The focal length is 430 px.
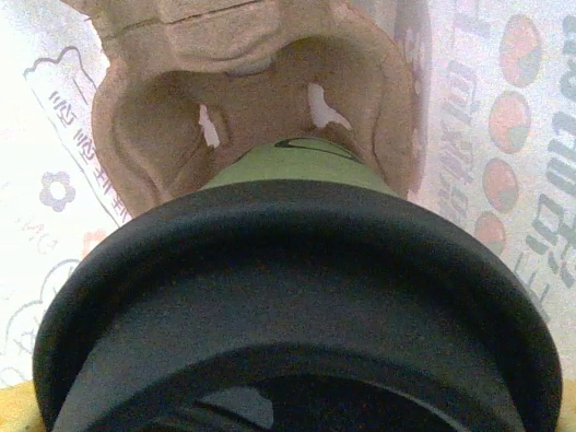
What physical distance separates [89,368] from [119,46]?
102mm

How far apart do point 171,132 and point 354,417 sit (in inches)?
4.76

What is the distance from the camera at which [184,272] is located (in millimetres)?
61

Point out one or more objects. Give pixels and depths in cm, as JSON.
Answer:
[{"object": "takeout coffee", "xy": [291, 291], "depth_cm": 5.5}]

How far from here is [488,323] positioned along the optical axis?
6.7cm

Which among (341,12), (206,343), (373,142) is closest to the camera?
(206,343)

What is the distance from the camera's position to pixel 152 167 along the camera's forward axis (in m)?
0.151

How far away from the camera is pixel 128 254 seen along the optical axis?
0.061 metres

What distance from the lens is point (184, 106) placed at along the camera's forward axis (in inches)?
6.26

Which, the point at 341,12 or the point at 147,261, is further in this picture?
the point at 341,12

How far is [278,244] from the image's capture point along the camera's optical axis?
6.2cm

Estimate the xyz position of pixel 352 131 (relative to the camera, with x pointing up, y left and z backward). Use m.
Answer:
(0.031, -0.024, -0.159)

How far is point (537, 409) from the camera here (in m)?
0.069

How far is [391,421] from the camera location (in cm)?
6.8

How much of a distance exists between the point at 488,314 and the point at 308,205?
34 millimetres

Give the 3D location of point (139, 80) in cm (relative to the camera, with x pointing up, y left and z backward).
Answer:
(4.3, 4.8, -13.6)

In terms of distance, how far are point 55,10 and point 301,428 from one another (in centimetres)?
17.1
